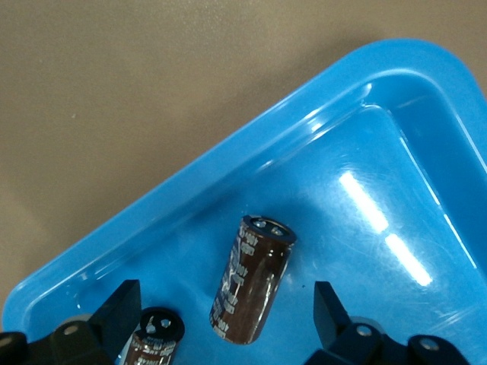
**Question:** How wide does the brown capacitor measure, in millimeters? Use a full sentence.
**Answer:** The breadth of the brown capacitor is about 28 millimetres.

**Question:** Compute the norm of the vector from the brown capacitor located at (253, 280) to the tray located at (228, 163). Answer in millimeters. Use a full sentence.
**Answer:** Between the brown capacitor and the tray, the distance is 56 millimetres.

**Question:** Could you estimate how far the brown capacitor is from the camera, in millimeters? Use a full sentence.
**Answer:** The brown capacitor sits 140 millimetres from the camera.

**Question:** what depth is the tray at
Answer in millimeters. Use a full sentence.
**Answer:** The depth of the tray is 130 millimetres.

